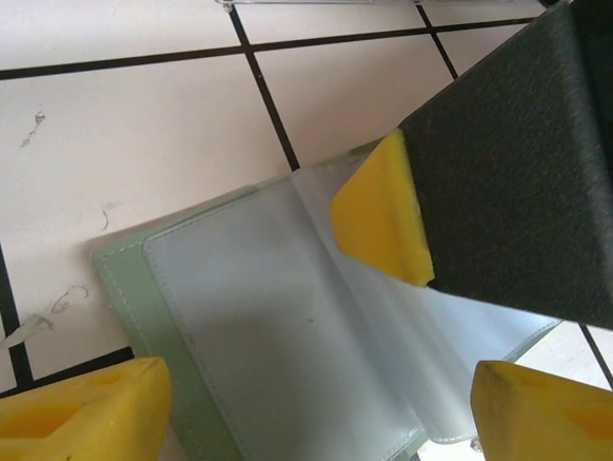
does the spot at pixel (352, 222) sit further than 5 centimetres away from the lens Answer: yes
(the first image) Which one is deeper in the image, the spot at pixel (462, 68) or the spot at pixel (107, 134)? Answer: the spot at pixel (462, 68)
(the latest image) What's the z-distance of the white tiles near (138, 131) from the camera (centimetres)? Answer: 15 centimetres
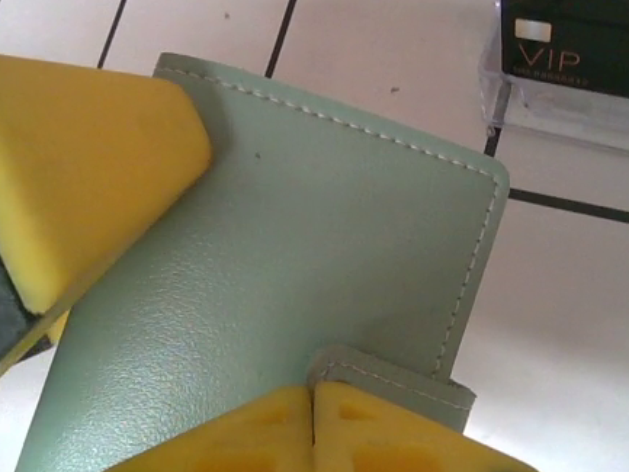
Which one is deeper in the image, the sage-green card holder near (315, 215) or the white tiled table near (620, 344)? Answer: the white tiled table
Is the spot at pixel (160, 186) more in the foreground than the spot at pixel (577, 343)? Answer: yes
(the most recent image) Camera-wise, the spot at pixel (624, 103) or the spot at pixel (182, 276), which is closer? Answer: the spot at pixel (182, 276)
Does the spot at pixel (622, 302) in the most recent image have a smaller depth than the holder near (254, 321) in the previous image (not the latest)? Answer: no
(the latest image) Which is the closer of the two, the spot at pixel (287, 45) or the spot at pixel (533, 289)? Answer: the spot at pixel (533, 289)
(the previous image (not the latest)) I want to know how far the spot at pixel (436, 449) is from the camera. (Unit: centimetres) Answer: 14 centimetres
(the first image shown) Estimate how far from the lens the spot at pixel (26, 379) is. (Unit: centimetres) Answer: 11 centimetres
